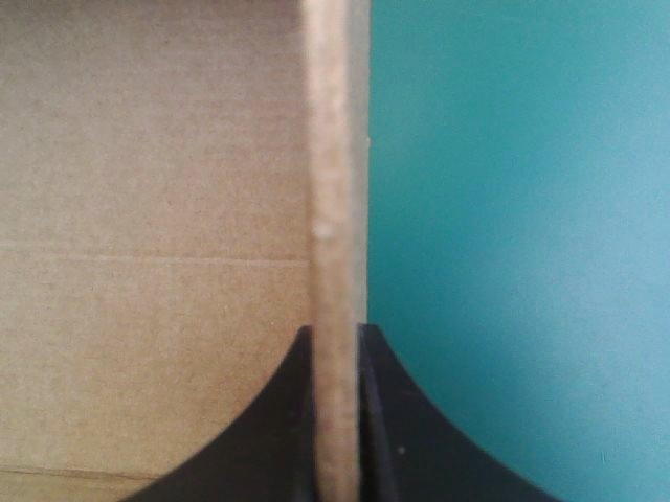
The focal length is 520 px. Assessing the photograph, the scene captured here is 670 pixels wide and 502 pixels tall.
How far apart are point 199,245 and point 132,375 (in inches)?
1.99

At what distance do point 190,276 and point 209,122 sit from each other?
5.0 centimetres

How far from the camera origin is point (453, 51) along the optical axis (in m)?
0.490

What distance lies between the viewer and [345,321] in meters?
0.081

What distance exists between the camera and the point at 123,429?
17.7cm

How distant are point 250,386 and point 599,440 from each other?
26.9cm

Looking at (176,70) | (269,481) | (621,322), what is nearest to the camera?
(269,481)

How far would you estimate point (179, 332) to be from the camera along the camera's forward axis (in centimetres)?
17.1

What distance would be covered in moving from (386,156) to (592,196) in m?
0.174

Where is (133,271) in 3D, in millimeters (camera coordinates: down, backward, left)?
(14, -167, 64)

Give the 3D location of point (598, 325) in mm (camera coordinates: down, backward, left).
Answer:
(68, -358, -181)

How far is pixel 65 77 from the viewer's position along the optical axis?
158 mm

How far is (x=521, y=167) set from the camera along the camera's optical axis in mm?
421

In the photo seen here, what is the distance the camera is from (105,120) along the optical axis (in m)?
0.159

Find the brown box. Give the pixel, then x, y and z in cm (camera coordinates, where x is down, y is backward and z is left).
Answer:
(157, 208), at (-0.6, -16.3, 5.6)

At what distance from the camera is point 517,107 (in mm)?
442

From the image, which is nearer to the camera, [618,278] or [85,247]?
[85,247]

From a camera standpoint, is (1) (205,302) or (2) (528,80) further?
(2) (528,80)
